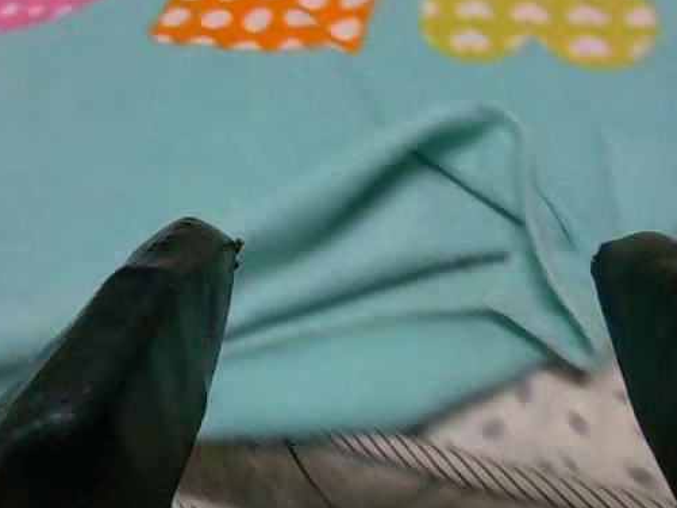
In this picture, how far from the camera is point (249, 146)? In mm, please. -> The camera is separated from point (249, 146) by 259 mm.
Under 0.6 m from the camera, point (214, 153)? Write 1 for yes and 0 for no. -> 1
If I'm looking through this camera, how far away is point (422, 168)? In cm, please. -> The estimated depth of point (422, 168) from the camera is 23.1 cm.
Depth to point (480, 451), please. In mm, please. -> Point (480, 451) is at a depth of 179 mm.
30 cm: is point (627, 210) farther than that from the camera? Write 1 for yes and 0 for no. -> 0
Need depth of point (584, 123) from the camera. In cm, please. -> Point (584, 123) is at a depth of 23.9 cm.
